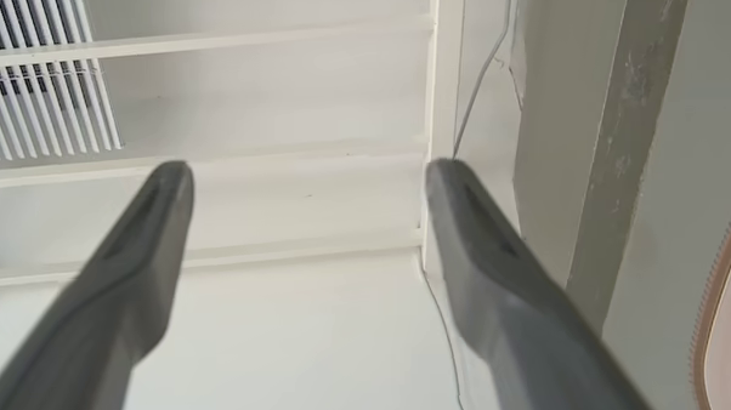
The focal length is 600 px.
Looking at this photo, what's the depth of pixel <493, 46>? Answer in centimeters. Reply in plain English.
From the lens, pixel <493, 46> is about 104 cm away.

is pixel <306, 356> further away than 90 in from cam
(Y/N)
N.

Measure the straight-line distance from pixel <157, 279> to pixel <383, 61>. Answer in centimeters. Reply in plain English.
The Euclidean distance from pixel <157, 279> to pixel <383, 61> measures 101 cm.

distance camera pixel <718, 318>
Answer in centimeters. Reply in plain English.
Pixel <718, 318> is at a depth of 50 cm.

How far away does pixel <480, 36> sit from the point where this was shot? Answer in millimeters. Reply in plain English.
The z-distance from the camera to pixel <480, 36> is 1022 mm.

